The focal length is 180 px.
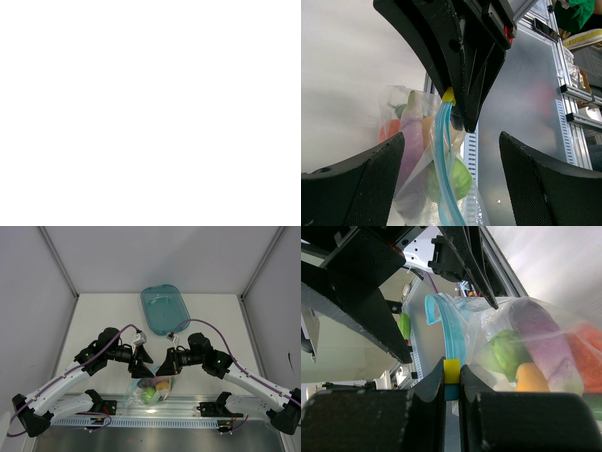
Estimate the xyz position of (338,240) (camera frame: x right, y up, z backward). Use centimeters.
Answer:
(-8.1, 6.9, -12.7)

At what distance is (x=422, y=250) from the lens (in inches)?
15.77

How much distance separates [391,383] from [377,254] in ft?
3.053

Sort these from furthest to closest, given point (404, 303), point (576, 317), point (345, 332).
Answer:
point (345, 332) > point (404, 303) > point (576, 317)

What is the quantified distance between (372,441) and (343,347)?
1611 millimetres

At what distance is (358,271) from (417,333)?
2.104 feet

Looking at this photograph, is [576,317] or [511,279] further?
[511,279]

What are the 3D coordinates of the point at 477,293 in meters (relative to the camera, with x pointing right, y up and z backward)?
(0.062, 0.121, -0.471)

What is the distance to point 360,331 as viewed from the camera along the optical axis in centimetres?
13.1

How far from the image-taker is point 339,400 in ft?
0.118

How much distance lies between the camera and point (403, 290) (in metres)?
0.906

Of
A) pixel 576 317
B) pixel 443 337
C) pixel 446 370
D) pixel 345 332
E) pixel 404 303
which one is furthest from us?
pixel 345 332

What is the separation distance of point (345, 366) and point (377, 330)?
1.612m

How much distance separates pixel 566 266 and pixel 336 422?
0.376 meters

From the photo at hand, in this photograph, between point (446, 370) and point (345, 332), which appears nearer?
point (446, 370)

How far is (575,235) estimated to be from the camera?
0.302 metres

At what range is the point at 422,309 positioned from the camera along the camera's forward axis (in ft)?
2.473

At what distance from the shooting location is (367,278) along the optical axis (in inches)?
5.86

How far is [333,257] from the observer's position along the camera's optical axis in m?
0.127

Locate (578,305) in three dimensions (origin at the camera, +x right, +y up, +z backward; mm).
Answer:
(200, 55, -291)

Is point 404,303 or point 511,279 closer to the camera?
point 511,279

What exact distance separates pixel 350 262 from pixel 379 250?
0.079 feet

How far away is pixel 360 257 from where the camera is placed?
0.137 meters
